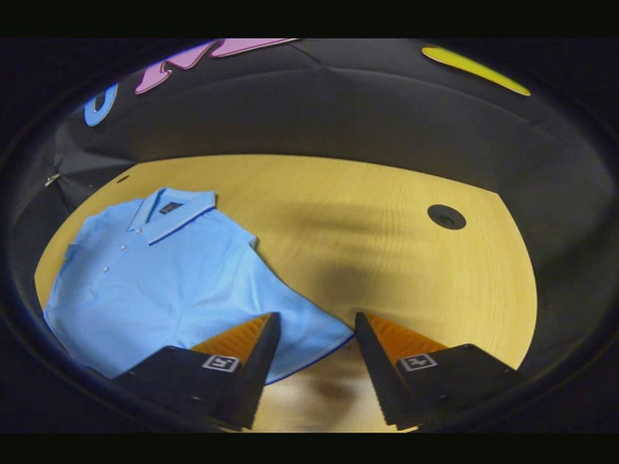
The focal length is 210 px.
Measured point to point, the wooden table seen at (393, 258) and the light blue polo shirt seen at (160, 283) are 25.9 centimeters apart.
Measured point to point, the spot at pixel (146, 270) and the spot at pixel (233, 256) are 12.7 centimeters apart.
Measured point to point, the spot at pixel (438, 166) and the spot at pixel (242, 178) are 36.7 centimeters apart.
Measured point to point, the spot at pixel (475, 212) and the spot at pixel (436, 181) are 10.3 centimeters apart.
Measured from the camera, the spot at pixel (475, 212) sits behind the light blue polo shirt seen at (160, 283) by 8.5 centimeters.
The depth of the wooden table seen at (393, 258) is 20.6 centimeters.
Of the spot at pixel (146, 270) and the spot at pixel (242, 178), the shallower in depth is the spot at pixel (146, 270).
